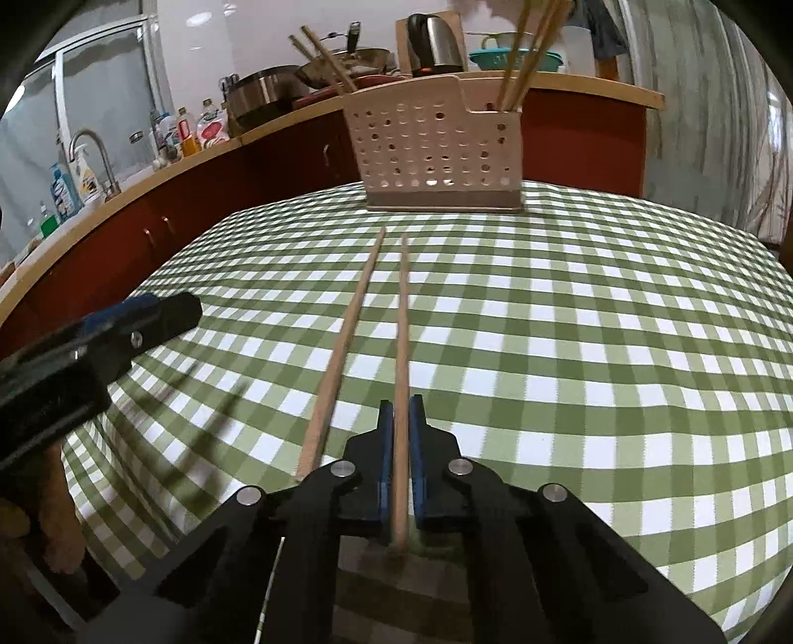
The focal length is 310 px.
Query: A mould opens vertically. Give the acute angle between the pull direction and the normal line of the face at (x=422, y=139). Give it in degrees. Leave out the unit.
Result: 90
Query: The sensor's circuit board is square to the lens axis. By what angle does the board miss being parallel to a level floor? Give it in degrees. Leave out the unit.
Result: 51
